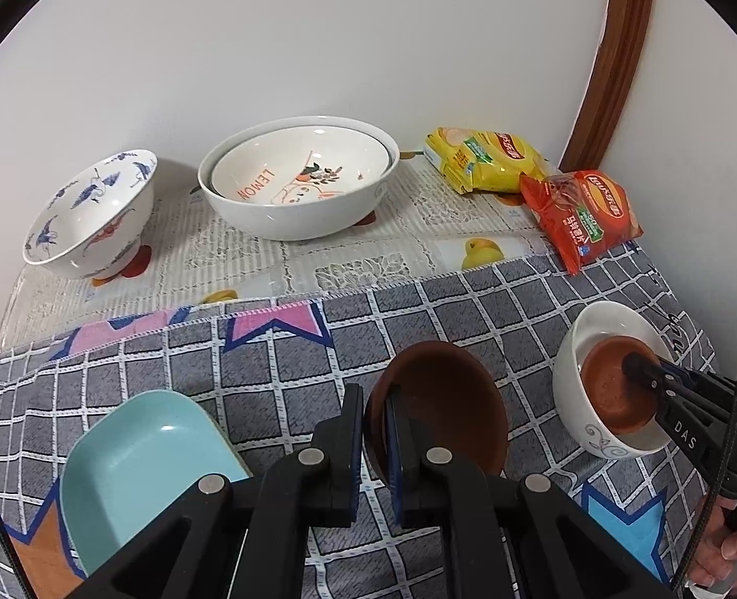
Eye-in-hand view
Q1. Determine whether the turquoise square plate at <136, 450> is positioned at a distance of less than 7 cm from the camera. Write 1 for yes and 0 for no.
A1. 0

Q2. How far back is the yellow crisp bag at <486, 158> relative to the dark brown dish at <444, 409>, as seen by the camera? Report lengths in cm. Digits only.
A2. 19.7

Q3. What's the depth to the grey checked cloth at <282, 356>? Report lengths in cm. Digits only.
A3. 22.1

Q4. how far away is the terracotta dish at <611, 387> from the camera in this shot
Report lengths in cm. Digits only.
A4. 17.7

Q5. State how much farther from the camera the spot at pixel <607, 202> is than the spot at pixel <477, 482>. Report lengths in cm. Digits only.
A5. 23.3

